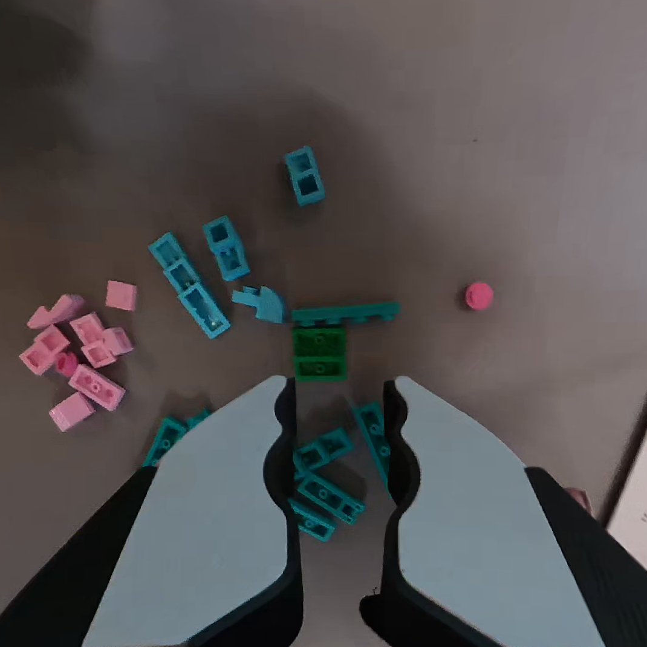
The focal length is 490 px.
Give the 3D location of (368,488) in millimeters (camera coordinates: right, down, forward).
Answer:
(15, 57, 156)

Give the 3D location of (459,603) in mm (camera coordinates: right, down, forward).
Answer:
(19, 40, 62)

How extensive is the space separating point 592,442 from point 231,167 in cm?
14.0

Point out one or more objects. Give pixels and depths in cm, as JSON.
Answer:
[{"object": "tabletop", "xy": [392, 22], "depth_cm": 15.2}]

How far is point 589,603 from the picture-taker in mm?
61

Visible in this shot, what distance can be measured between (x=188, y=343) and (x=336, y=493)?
6.8 centimetres

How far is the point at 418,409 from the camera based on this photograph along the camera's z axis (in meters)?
0.109

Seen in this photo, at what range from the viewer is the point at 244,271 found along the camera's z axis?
0.498ft

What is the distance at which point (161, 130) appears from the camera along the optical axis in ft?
0.525

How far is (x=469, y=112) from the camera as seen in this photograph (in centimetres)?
15.0

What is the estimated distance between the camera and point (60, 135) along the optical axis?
0.163 m

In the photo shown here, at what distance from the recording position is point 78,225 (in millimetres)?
164

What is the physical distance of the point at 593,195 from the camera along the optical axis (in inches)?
5.76

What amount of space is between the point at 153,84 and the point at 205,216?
0.038 meters
